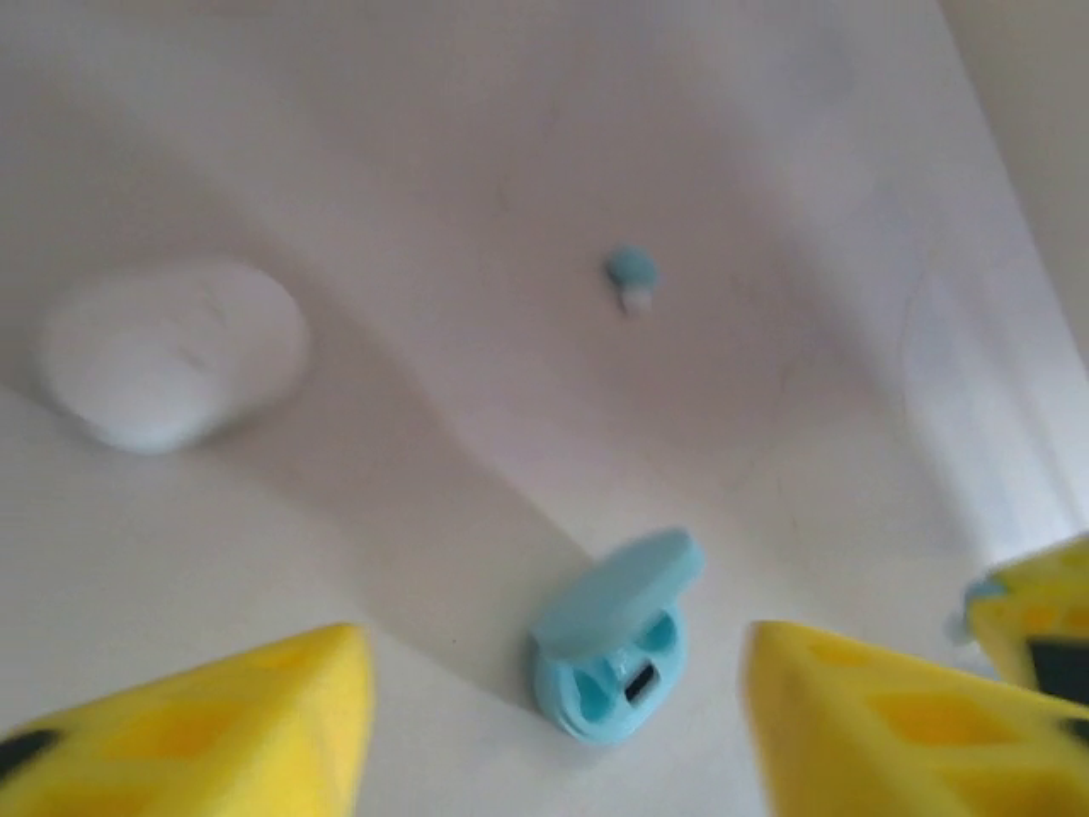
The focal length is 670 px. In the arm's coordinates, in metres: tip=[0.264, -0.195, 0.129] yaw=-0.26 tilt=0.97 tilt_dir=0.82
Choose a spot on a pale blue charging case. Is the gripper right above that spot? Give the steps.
Pale blue charging case: pixel (610, 647)
Going straight down, the gripper lands at: (323, 661)
Gap right in the image ≈ 0.060 m
Gap up in the image ≈ 0.003 m
Image right, in the arm's axes = (cos(yaw), sin(yaw)) = (cos(-0.26), sin(-0.26)) = (0.966, -0.257)
Image up, in the arm's axes = (-sin(yaw), cos(yaw)) = (0.257, 0.966)
Move = gap right × image right + gap up × image up = 0.060 × (0.966, -0.257) + 0.003 × (0.257, 0.966) = (0.059, -0.013) m
New position = tip + move = (0.264, -0.195) + (0.059, -0.013) = (0.323, -0.208) m
Length of the move = √(0.059² + (-0.013)²) = 0.060 m
Lined up (within 0.02 m)? 0.060 ≥ 0.02, so no
